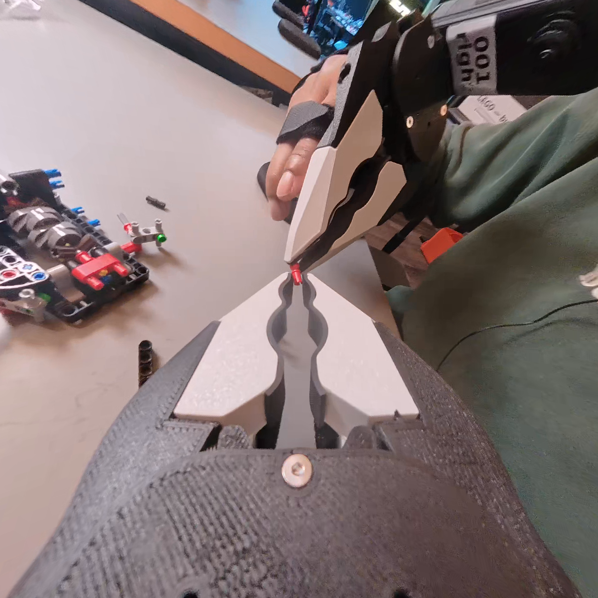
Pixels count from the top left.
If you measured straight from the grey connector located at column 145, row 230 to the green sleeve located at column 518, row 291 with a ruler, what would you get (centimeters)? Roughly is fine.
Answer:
31 cm
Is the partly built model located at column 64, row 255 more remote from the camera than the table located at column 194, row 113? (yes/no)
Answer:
no
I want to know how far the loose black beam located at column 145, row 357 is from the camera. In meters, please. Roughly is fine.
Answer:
0.16 m
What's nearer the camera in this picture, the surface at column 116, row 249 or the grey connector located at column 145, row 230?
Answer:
the surface at column 116, row 249
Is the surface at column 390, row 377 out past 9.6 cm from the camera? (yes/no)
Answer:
no
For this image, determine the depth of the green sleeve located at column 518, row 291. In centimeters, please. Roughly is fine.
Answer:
21 cm
